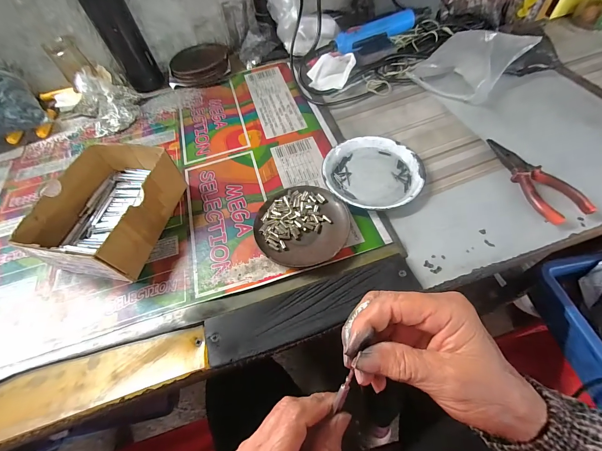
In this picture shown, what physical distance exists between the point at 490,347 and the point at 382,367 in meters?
0.066

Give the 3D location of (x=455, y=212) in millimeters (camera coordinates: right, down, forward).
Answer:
(195, -16, 352)

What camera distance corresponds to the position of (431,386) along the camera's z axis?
0.531ft

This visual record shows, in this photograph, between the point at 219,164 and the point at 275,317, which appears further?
the point at 219,164

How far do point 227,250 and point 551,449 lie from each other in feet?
1.056

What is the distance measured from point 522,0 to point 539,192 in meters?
0.455

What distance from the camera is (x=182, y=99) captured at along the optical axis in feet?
1.769

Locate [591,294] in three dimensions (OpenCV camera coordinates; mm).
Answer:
(439, 104, 421)

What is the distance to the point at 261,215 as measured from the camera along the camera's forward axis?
1.160ft

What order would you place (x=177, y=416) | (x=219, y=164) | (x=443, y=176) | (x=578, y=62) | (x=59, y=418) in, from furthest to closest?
1. (x=177, y=416)
2. (x=578, y=62)
3. (x=219, y=164)
4. (x=443, y=176)
5. (x=59, y=418)

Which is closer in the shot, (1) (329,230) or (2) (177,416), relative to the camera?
(1) (329,230)

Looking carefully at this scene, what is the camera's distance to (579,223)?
1.086ft

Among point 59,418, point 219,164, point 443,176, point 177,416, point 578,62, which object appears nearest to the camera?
point 59,418

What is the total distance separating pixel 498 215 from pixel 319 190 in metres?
0.223

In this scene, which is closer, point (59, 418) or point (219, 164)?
point (59, 418)

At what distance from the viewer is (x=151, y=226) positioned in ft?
1.144

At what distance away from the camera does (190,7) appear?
539 mm

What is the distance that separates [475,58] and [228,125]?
1.433 feet

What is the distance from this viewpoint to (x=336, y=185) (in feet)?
1.256

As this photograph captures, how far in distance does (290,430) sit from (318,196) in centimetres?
25.4

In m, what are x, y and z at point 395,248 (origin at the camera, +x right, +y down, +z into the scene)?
(0.110, 0.027, 0.327)

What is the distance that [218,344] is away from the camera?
0.281 meters

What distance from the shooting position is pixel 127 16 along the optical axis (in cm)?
48.6
